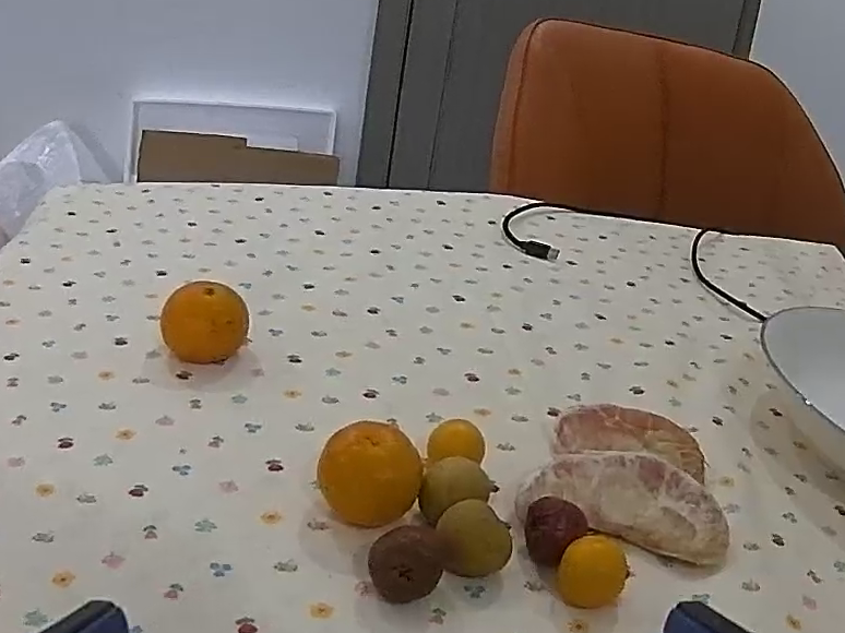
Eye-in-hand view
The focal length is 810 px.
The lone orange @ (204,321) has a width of 43mm.
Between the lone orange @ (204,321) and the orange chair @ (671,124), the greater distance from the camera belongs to the orange chair.
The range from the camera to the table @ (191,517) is 292mm.
